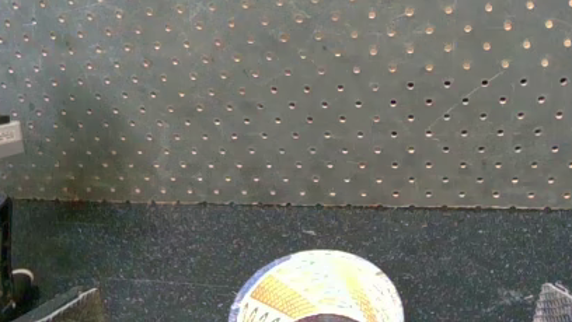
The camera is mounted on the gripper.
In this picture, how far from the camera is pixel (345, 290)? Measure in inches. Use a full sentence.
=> Pixel (345, 290) appears at a camera distance of 10.6 inches.
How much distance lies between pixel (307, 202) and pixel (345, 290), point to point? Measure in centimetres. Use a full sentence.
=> A string stretched from pixel (307, 202) to pixel (345, 290) would measure 12.9 centimetres.
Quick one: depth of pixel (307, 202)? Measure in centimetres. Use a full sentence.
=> Looking through the camera, pixel (307, 202) is about 39.0 centimetres away.
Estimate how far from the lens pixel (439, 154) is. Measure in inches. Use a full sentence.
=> From where the picture was taken, pixel (439, 154) is about 13.3 inches away.
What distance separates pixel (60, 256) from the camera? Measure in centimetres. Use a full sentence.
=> Along the camera's viewing axis, pixel (60, 256) is 38.6 centimetres out.
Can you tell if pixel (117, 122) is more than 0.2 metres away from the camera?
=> Yep.
